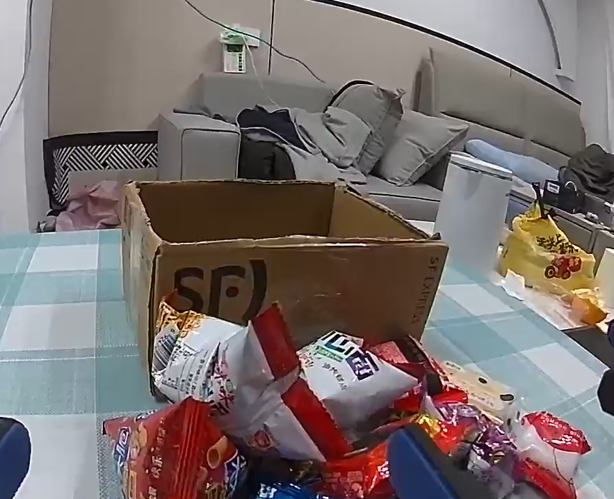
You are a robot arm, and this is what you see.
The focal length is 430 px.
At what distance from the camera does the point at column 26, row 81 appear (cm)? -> 133.7
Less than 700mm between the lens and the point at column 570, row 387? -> yes
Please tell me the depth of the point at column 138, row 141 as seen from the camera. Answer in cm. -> 212.3
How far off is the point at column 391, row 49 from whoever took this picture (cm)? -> 243.1
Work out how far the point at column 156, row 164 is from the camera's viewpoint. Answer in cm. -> 218.5
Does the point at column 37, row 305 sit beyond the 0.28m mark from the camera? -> yes
